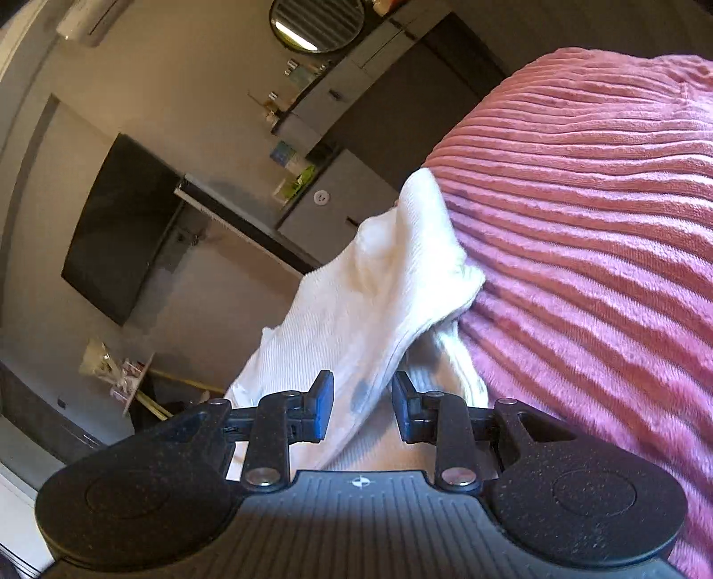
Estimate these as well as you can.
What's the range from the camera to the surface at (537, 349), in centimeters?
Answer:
Around 11.9 cm
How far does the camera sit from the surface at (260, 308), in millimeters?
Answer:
Around 1836 mm
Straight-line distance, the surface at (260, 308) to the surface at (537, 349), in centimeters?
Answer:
Around 183.6 cm
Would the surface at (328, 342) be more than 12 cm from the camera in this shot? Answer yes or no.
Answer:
Yes
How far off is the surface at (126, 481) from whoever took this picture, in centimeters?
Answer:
Around 4.6 cm
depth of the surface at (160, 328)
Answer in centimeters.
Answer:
Around 177.9 cm
